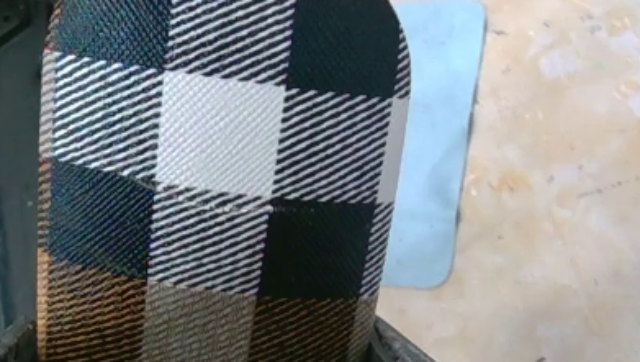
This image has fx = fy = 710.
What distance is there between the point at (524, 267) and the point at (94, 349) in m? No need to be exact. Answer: 0.22 m.
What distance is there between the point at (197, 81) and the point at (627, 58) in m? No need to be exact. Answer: 0.25 m.
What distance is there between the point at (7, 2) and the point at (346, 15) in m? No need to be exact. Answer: 0.43 m.
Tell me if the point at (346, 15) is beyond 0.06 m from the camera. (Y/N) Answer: Y.
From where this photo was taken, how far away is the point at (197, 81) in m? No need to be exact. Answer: 0.10 m.
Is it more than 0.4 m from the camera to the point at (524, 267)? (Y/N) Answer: N.
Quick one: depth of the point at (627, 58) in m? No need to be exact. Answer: 0.31 m.
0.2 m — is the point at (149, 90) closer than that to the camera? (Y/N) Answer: Y.
